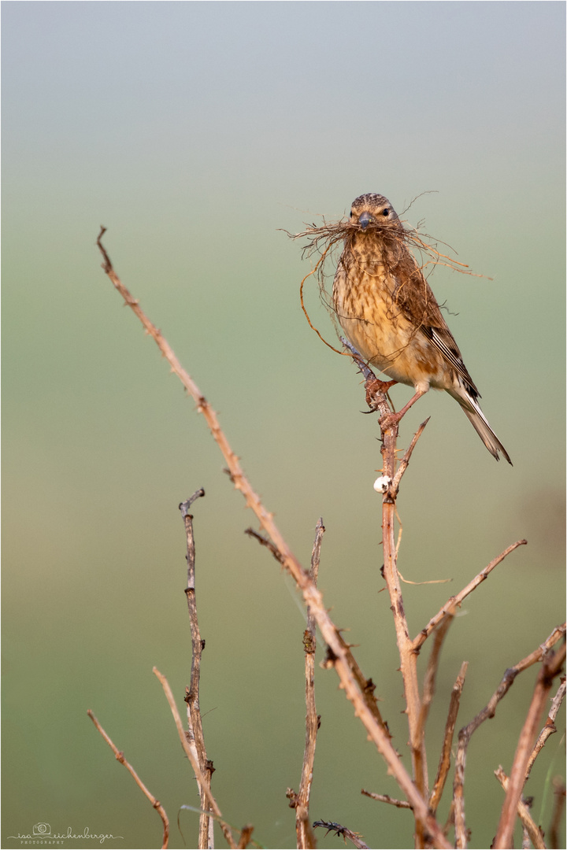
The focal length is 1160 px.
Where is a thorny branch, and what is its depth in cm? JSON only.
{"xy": [136, 780], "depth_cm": 52.5}
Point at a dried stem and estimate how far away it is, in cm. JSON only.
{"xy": [397, 588], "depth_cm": 52.4}
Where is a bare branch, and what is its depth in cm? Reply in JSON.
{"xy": [448, 740], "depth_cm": 48.7}
